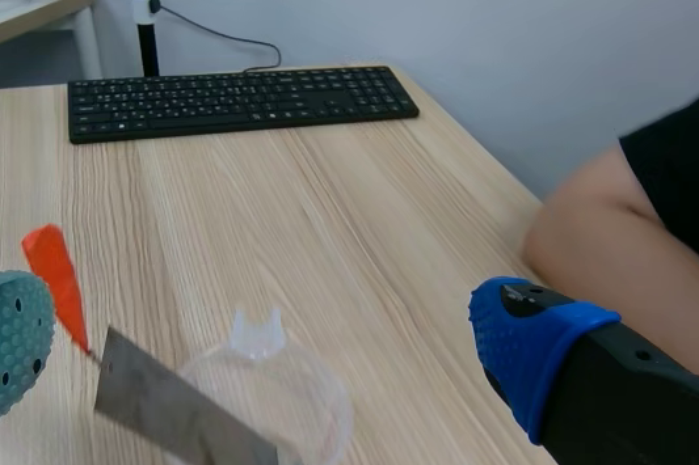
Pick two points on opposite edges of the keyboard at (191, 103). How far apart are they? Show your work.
Physical size: about 41.5 cm
Endpoints: (68, 113), (404, 88)
Apparent size = sqrt((404 - 68)^2 + (113 - 88)^2) = 337 px
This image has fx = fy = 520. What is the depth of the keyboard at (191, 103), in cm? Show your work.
Depth = focal length * physical size / apparent size = 520 * 41.5 / 337 = 64.0 cm
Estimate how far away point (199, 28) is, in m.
0.837
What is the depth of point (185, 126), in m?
0.573
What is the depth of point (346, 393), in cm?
36.8
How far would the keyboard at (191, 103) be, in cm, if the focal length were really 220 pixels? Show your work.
Depth = focal length * physical size / apparent size = 220 * 41.5 / 337 = 27.1 cm
